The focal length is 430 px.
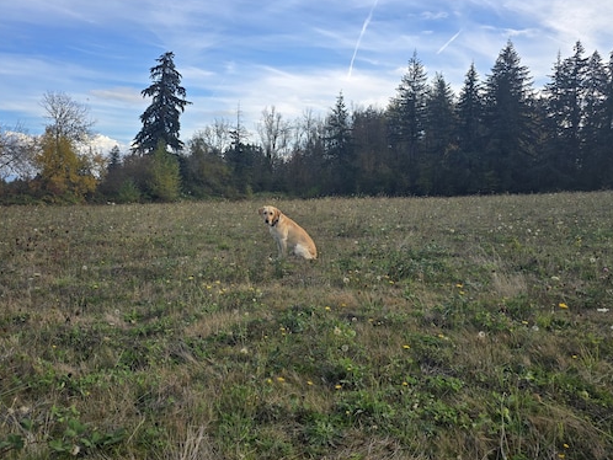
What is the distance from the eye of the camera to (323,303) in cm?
615

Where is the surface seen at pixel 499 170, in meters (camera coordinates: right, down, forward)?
(19.27, -6.00, 43.96)

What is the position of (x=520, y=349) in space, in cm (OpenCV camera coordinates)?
(215, 121, 445)

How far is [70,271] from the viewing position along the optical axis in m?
7.98

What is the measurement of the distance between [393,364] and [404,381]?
1.08 ft

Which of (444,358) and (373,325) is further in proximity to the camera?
(373,325)

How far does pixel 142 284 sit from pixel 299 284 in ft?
8.97

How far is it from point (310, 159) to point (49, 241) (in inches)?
1837

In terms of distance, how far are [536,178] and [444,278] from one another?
4090 centimetres

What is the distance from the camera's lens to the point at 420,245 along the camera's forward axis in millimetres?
10383

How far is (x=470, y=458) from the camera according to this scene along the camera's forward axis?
291cm

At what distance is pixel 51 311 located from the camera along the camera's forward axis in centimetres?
559

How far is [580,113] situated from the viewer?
1738 inches

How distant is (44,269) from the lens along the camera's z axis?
8.09 metres

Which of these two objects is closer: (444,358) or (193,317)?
(444,358)

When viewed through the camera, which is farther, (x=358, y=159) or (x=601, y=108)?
(x=358, y=159)

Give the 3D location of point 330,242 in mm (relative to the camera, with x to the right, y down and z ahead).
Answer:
(639, 352, 11670)

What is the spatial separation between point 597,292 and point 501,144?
139 ft

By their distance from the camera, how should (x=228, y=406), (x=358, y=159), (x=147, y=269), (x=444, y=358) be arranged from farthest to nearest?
(x=358, y=159) > (x=147, y=269) > (x=444, y=358) > (x=228, y=406)

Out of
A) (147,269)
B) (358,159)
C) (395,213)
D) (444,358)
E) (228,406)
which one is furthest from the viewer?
(358,159)

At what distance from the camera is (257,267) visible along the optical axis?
8570 millimetres

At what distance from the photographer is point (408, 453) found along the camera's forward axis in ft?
9.60

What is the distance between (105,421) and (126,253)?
732cm
